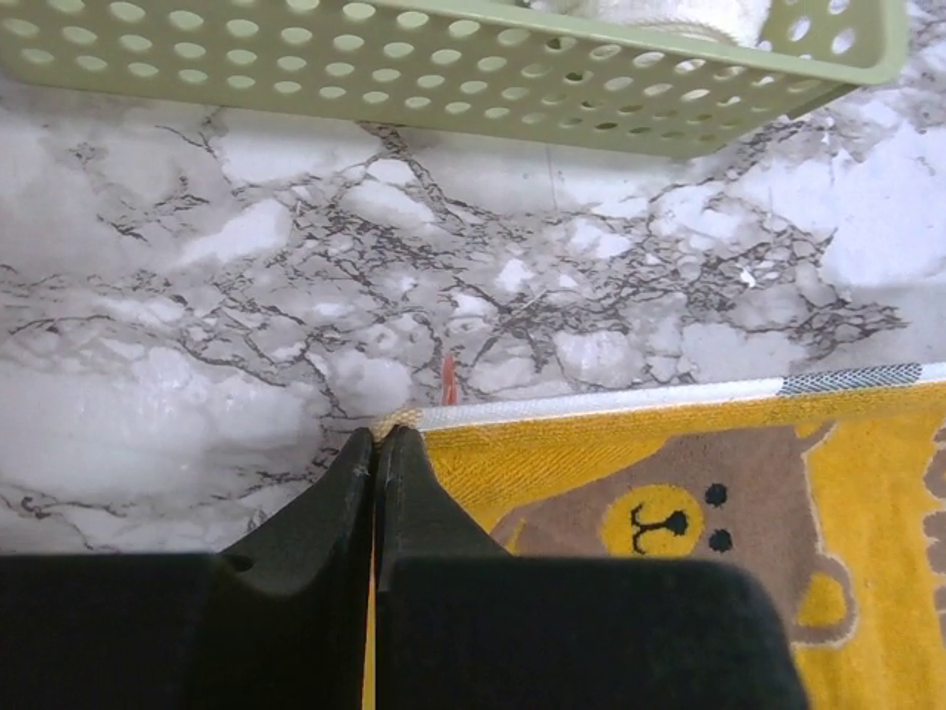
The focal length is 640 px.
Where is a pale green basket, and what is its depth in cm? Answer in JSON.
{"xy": [487, 67], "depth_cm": 19.6}
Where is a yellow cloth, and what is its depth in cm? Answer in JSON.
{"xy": [852, 491], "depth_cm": 27.8}
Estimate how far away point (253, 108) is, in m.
0.228
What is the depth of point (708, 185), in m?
0.280
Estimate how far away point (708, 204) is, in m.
0.278
